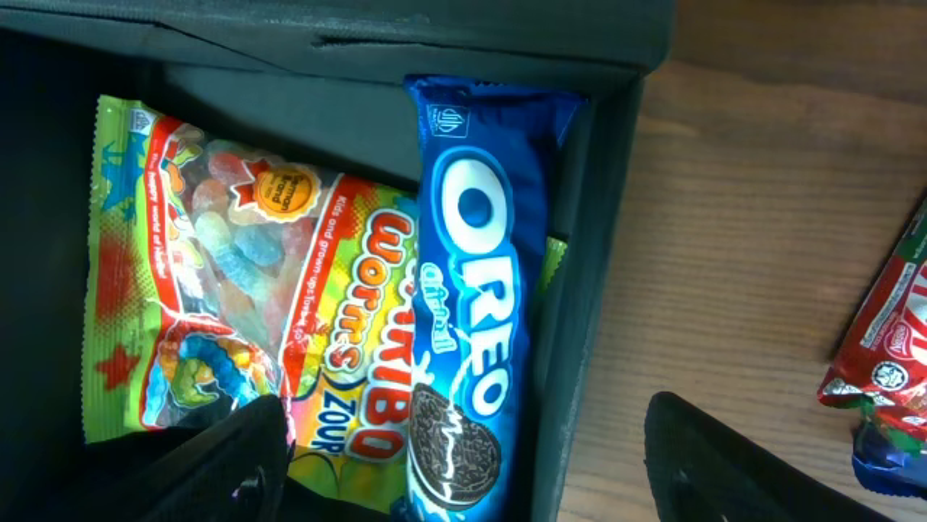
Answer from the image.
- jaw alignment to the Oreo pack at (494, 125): 1 cm to the right, 5 cm up
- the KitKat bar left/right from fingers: 14 cm to the right
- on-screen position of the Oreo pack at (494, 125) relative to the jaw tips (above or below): above
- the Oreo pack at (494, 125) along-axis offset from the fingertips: 8 cm
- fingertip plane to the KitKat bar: 6 cm
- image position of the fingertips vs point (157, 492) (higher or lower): higher
